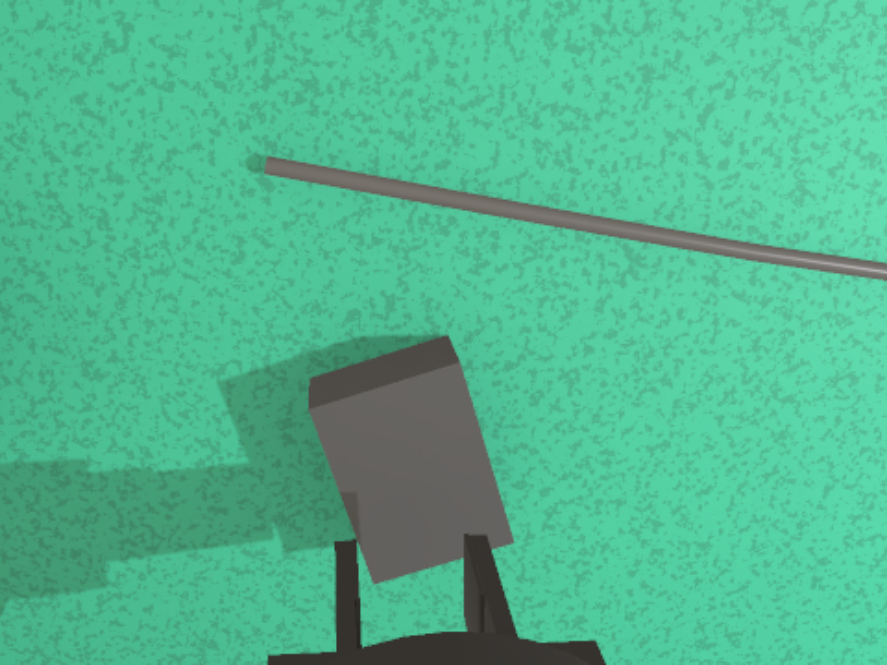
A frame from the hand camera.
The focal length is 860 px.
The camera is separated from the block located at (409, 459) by 19.9 centimeters.
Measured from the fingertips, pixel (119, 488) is 8.1 centimeters away.
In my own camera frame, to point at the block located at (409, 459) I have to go up.
